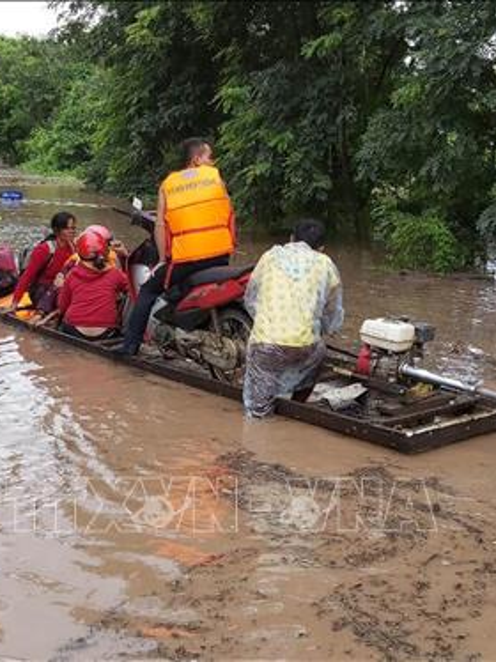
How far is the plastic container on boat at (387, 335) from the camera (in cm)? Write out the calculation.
Edges: (358, 331), (415, 339)
Physical size ≈ 36.9 cm
Size in pixels = √((415 - 358)² + (339 - 331)²) = 58 px
Focal length ≈ 920 px
Distance from the camera = focal length × physical size / size in pixels = 920 × 36.9 / 58 = 585.3 cm
